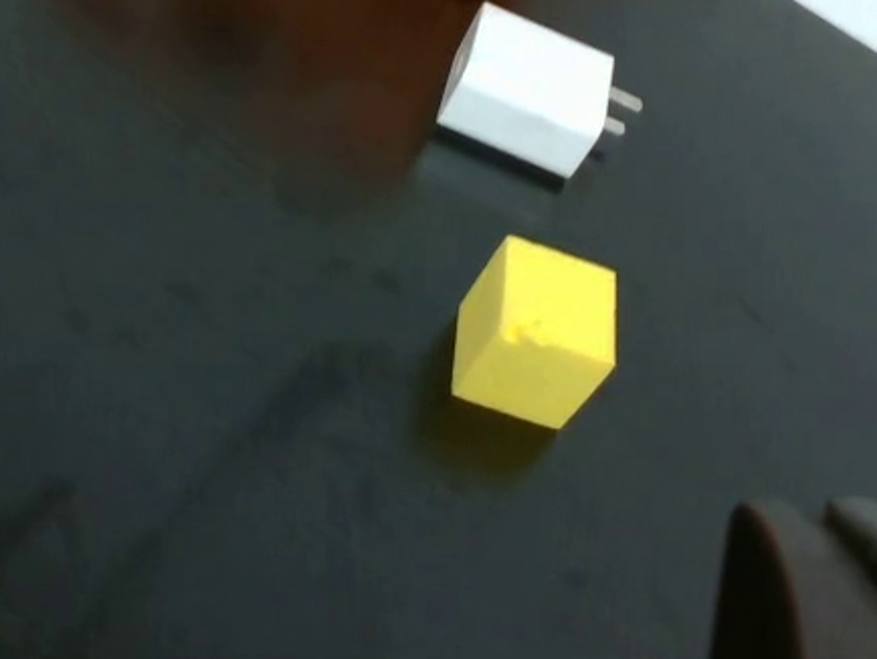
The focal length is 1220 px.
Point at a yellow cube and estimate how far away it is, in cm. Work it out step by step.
Position in the image: (536, 328)
Endpoints: (510, 417), (564, 254)
Size in the image = √((564 − 510)² + (417 − 254)²) = 172 px
Real size ≈ 5.1 cm
Depth = focal length × real size / size in the image = 1220 × 5.1 / 172 = 36.2 cm
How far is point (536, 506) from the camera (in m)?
0.348
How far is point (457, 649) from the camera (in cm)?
31.2
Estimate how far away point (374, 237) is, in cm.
39.1
